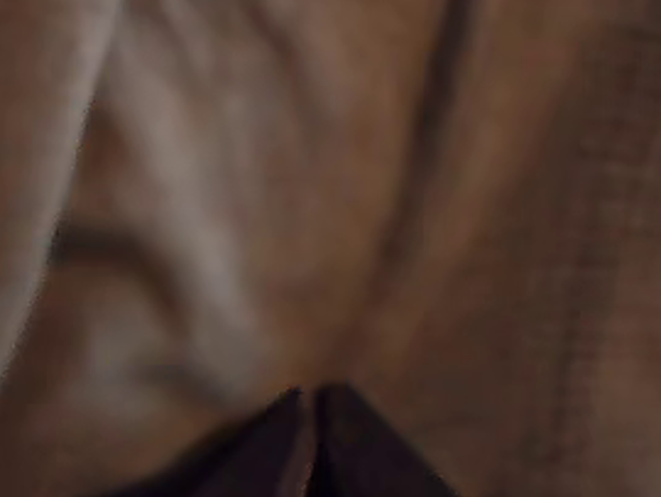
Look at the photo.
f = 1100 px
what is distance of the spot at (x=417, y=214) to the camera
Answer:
Approximately 0.137 m.
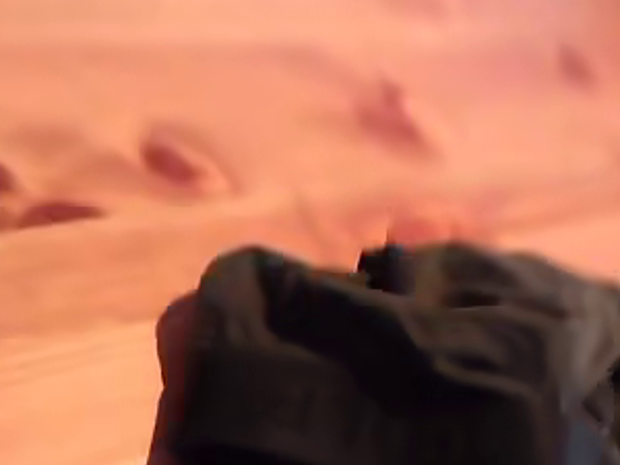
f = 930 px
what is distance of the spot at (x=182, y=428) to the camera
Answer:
Approximately 0.306 m.
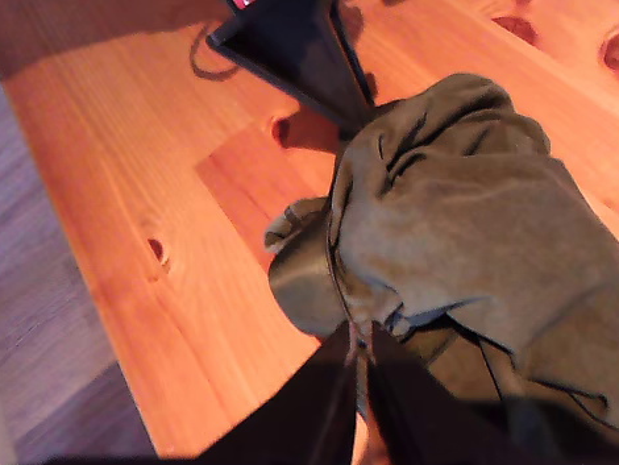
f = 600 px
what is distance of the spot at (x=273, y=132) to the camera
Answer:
Approximately 0.359 m.
